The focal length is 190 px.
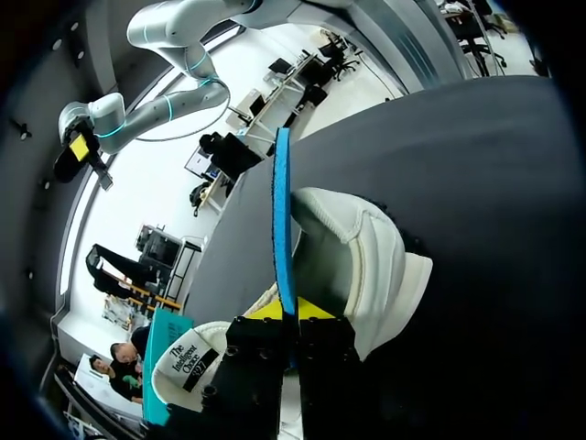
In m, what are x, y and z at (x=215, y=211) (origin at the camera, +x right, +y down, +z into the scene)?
(-1.189, -0.212, 2.875)

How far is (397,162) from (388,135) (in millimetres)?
66

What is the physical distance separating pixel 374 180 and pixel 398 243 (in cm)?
14.8

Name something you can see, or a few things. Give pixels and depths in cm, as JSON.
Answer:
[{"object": "white shoe", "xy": [370, 265], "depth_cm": 9.0}, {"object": "insole", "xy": [283, 228], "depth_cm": 9.7}]

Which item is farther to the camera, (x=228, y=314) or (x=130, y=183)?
(x=130, y=183)

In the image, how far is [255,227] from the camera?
18.35 inches

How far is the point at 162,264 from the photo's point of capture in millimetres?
2117

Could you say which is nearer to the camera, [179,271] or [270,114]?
[179,271]

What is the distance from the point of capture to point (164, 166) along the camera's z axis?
2.394 metres

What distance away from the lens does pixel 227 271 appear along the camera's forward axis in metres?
0.481

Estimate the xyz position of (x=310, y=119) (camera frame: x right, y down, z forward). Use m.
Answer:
(0.325, -1.752, 2.880)

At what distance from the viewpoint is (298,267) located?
0.144 m

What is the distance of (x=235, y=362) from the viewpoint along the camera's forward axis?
0.199 feet

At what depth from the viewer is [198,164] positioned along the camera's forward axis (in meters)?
2.644

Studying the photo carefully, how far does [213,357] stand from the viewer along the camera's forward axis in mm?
89

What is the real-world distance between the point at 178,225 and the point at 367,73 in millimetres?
3736

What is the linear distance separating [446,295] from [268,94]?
4.136 m
